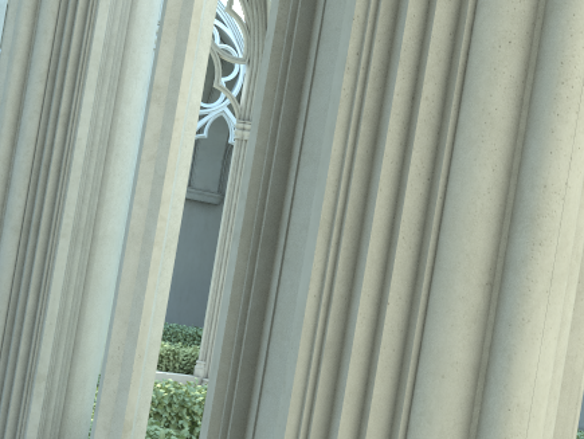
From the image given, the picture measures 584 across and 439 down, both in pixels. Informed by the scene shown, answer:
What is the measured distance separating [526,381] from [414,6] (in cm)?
75

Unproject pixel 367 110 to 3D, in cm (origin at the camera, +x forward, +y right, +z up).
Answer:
(233, 15, 21)

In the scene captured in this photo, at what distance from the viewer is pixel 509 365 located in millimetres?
2176

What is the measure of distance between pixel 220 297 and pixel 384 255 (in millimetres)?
13862

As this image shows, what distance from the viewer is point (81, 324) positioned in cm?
593

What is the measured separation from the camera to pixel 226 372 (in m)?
2.68

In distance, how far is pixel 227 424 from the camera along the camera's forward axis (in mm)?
2670

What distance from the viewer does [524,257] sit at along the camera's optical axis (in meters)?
2.19

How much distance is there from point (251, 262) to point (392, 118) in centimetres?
56

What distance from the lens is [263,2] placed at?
16.3 metres

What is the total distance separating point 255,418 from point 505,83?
93 centimetres

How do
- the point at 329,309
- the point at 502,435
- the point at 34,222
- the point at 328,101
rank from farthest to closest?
the point at 34,222
the point at 328,101
the point at 329,309
the point at 502,435

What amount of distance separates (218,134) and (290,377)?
27.1m

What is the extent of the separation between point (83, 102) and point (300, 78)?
3.17 metres

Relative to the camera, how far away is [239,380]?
2664 mm

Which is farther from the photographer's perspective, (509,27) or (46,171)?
(46,171)

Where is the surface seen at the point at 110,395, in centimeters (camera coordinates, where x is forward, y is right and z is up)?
(439, -66, -64)

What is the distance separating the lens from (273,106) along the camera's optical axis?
2.72 meters

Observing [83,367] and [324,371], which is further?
[83,367]

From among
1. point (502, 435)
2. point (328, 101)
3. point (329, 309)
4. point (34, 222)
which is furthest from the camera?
point (34, 222)

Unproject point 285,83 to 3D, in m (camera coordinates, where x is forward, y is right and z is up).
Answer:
(2.72, -0.01, 0.30)

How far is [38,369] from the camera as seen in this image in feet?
18.5

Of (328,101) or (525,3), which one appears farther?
(328,101)
